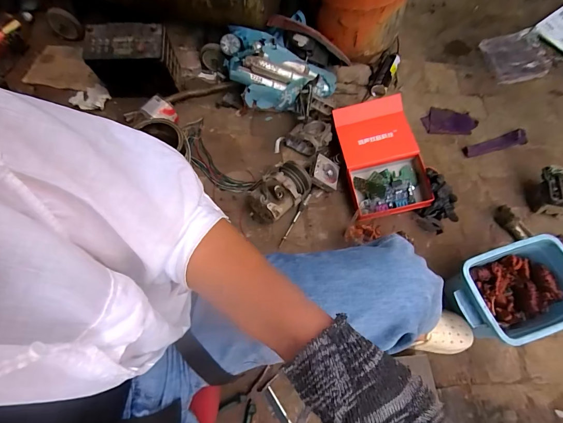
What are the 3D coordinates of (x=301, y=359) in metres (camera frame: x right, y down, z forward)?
(0.014, 0.104, 0.226)

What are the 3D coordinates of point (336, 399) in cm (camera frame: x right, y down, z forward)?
(3.4, 11.4, 19.5)

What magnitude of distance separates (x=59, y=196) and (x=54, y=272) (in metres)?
0.05

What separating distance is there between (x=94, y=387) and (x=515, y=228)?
102.5 cm

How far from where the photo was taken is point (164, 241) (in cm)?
29.4

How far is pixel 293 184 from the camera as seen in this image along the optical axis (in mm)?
878

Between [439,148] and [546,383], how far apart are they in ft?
2.22

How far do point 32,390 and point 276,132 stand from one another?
948 millimetres

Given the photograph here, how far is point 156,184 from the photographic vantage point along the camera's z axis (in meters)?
0.28

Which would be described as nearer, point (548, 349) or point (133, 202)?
point (133, 202)

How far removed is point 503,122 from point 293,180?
29.85 inches

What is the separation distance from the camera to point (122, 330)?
0.822 feet

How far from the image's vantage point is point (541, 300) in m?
0.75

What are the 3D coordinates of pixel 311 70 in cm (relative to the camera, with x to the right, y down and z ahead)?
(9.9, -45.9, 104.7)

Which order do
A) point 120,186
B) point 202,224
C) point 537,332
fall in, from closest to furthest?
1. point 120,186
2. point 202,224
3. point 537,332

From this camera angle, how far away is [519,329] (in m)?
0.72

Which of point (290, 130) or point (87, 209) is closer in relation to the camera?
point (87, 209)

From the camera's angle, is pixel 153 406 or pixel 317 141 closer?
pixel 153 406

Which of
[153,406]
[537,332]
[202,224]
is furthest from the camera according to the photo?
[537,332]

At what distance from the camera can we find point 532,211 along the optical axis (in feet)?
3.10

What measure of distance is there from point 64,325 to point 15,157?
11.2cm

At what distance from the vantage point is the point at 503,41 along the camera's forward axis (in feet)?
3.88

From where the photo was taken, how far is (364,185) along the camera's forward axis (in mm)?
917
